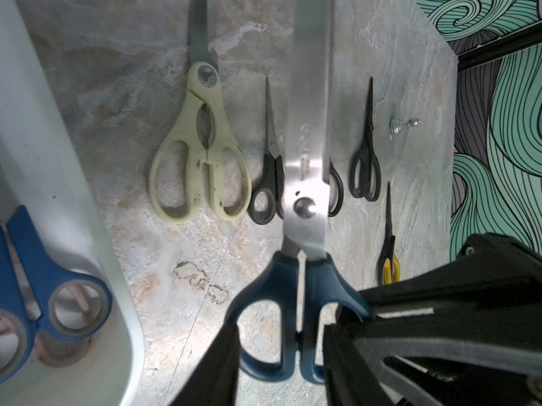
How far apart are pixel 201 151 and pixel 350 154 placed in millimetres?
219

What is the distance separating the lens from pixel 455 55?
559mm

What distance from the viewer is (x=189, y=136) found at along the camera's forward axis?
0.610 feet

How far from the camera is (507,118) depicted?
1.743 ft

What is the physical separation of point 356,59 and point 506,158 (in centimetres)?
50.9

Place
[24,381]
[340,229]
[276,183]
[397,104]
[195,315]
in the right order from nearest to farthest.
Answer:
[24,381] < [195,315] < [276,183] < [340,229] < [397,104]

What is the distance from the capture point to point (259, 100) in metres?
0.234

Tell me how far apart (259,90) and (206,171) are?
9.9cm

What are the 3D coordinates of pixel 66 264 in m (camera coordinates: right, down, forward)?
(-0.127, 0.036, 0.147)

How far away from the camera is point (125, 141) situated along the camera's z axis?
166 mm

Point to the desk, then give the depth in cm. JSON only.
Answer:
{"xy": [171, 281], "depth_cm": 19.2}

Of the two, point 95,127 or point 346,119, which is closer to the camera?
point 95,127

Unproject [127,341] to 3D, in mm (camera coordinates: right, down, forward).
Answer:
(-72, 66, 118)

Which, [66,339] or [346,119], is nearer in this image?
[66,339]

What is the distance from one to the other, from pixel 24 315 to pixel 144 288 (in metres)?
0.062

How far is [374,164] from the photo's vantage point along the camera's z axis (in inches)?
13.59

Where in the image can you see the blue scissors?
(323, 277)

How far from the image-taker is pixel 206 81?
0.642ft

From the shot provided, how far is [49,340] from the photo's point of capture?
0.138 metres
